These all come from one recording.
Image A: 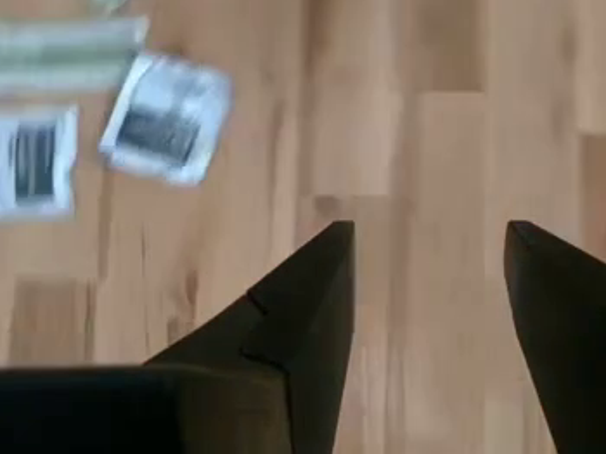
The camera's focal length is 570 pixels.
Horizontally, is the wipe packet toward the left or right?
left
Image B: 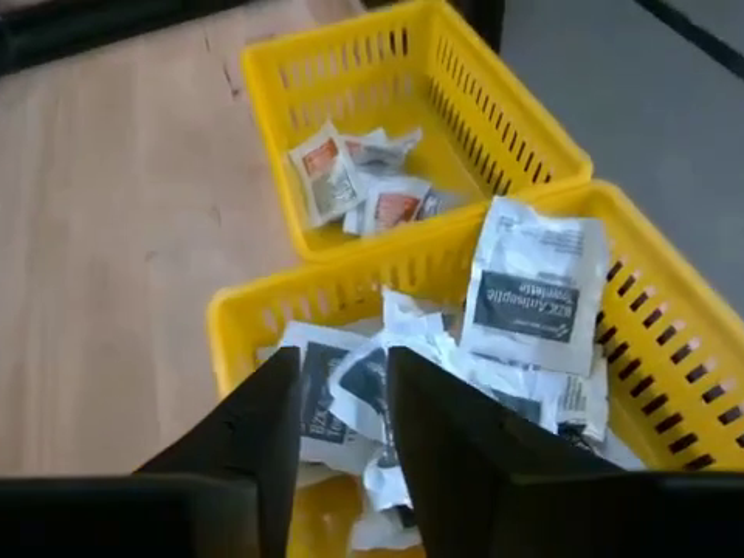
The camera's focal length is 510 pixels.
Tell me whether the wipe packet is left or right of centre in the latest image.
right
